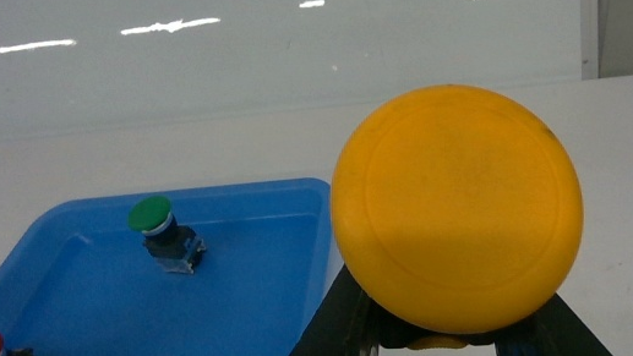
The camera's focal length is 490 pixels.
[request] To crop the green button @ (153, 209) out of this picture while leaving the yellow button @ (458, 200) in, which edge, left or right, should the crop come from?
a) right b) left
[reply] b)
[request] Once the image is turned upside down by a half-turn rotation, is the green button @ (153, 209) on the left or right of the yellow button @ (458, 200)?
a) left b) right
[reply] b)
